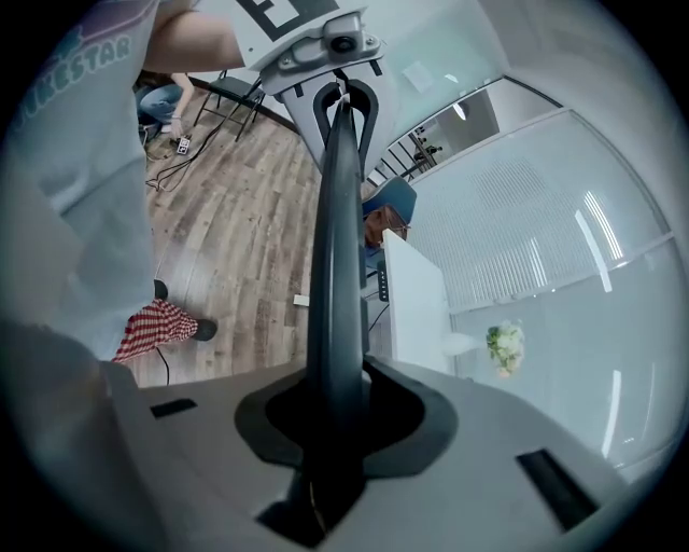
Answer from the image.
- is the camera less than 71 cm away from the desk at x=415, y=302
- yes
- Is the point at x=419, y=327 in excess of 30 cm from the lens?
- yes
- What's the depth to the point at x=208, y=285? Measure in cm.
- 78.6 cm
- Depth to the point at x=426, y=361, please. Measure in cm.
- 52.4 cm
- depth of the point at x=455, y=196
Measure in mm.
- 967 mm
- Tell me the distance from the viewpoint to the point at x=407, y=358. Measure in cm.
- 44.3 cm
